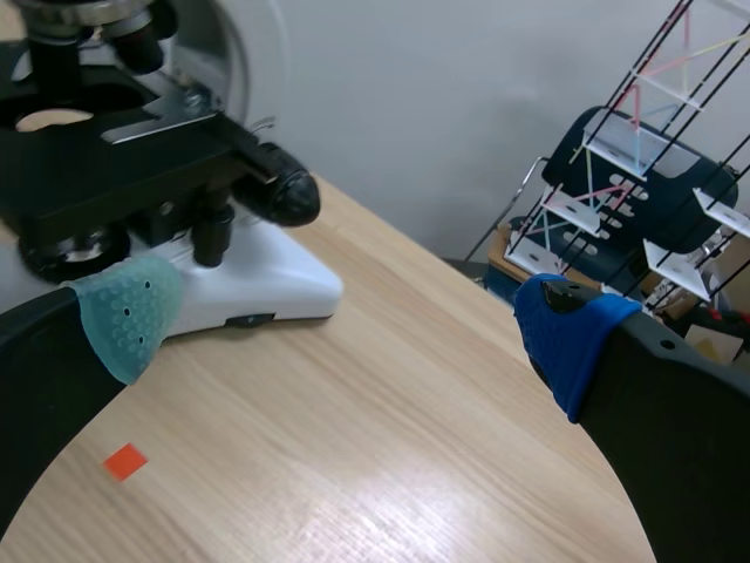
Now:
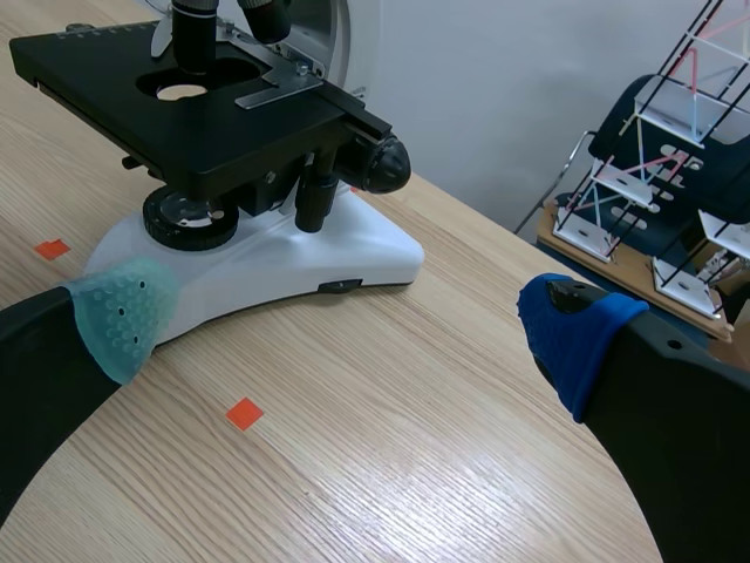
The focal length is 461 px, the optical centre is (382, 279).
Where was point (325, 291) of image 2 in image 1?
[233, 325]
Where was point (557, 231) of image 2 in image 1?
[508, 255]
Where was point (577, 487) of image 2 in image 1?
[483, 537]
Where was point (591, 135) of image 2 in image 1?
[544, 161]
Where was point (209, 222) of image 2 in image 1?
[95, 254]
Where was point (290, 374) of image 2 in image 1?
[183, 417]
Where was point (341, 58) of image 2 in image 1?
[242, 88]
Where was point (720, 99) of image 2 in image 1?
[662, 134]
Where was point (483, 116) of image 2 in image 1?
[440, 137]
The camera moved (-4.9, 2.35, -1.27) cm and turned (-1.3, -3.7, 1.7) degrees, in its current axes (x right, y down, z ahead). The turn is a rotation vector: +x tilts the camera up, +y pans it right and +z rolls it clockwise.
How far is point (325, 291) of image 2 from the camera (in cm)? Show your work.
Match in image 1: (233, 325)
Lens distortion: small
Without the rotation = (233, 325) rotated by (1.3, 3.7, -1.7) degrees = (267, 318)
Shift in x = 267 - 325 = -58 px
Pixels from centre = 267 - 382 = -115 px
Depth = (focal length × move right - pixels from centre × move ahead) / shift = (461 × (-4.9) - (-115) × (-1.27)) / (-58) = (-2258.9 - 146.05) / (-58) = -2404.95 / (-58) = 41.5 cm
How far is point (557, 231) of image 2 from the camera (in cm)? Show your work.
Match in image 1: (508, 255)
Lens distortion: small
Without the rotation = (508, 255) rotated by (1.3, 3.7, -1.7) degrees = (540, 240)
Shift in x = 540 - 557 = -17 px
Pixels from centre = 540 - 382 = 158 px
Depth = (focal length × move right - pixels from centre × move ahead) / shift = (461 × (-4.9) - 158 × (-1.27)) / (-17) = (-2258.9 - (-200.66)) / (-17) = -2058.24 / (-17) = 121.1 cm
